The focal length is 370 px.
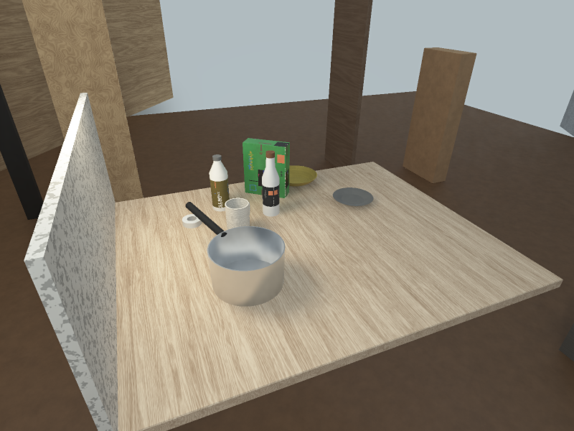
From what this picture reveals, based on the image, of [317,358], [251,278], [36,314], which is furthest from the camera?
[36,314]

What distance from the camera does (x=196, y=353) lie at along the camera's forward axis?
0.797 meters

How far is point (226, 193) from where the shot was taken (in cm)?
131.4

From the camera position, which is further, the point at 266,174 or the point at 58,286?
the point at 266,174

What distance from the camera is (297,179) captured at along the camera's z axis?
1.570m

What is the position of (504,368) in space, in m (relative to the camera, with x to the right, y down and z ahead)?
(0.970, 0.679, 1.635)

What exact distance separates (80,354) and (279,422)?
3.641ft

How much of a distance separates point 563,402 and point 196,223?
5.350 feet

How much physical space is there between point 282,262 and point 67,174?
509mm

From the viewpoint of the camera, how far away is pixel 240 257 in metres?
1.075

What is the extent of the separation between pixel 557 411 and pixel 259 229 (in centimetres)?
143.8

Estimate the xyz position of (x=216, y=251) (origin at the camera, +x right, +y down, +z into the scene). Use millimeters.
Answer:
(-193, 97, 1002)

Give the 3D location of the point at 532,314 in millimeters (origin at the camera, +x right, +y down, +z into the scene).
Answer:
(1284, 519, 1917)

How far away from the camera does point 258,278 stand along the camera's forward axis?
88.3 cm

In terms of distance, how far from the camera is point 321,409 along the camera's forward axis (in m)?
1.462

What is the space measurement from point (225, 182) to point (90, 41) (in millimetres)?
1576

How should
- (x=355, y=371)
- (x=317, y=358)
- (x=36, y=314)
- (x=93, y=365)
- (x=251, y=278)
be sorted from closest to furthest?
1. (x=93, y=365)
2. (x=317, y=358)
3. (x=251, y=278)
4. (x=355, y=371)
5. (x=36, y=314)

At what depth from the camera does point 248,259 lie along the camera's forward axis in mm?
1082

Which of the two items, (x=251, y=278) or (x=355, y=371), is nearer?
(x=251, y=278)

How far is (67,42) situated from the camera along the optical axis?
212.6 cm

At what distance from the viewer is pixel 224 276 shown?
0.885 meters

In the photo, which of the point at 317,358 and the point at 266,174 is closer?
the point at 317,358

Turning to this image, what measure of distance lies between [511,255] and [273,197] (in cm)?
77.1
